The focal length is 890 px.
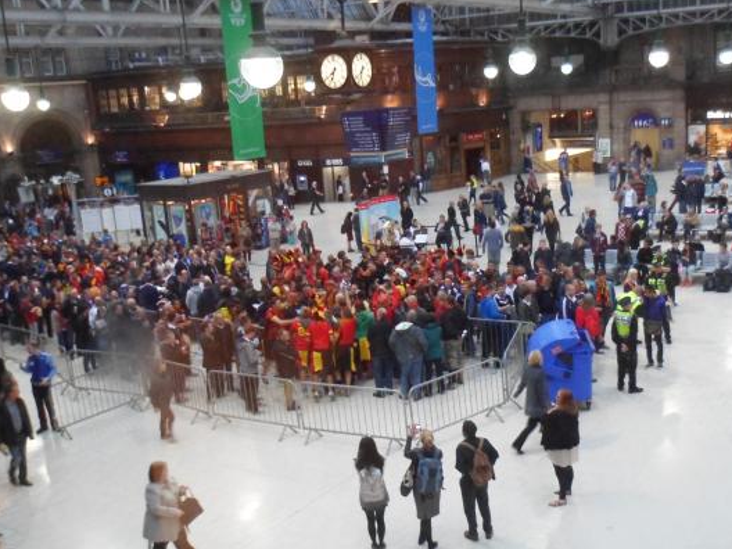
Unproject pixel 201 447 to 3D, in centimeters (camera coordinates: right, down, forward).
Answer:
(-225, 237, 1237)

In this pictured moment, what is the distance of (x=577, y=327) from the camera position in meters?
12.5

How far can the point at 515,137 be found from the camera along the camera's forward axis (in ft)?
135

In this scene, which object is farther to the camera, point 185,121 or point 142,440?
point 185,121

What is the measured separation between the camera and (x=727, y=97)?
115ft

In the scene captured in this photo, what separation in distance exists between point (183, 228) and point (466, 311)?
44.1 feet

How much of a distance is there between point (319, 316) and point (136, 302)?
5179 millimetres

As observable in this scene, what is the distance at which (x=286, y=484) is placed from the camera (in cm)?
1085

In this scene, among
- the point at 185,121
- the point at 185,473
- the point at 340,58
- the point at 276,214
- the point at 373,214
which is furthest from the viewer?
the point at 185,121

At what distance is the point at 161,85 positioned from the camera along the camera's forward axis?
41.6 meters

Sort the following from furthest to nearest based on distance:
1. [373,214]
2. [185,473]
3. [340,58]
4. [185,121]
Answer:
[185,121] > [340,58] > [373,214] > [185,473]

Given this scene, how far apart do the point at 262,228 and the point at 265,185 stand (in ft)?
5.77

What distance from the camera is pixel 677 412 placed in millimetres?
11707

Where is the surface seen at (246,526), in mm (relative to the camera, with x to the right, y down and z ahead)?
(-1322, 2782, 9898)

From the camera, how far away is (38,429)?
13.9m

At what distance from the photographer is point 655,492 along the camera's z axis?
9.48 m

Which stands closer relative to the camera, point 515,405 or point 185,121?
point 515,405

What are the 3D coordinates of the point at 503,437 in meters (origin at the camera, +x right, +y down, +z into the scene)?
(1.80, 2.13, 11.54)

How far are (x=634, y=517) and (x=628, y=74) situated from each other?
31.7 m

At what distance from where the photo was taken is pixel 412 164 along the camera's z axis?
35.8 metres

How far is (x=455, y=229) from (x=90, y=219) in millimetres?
10771

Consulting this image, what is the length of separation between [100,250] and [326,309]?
38.2 feet

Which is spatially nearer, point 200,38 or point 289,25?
point 289,25
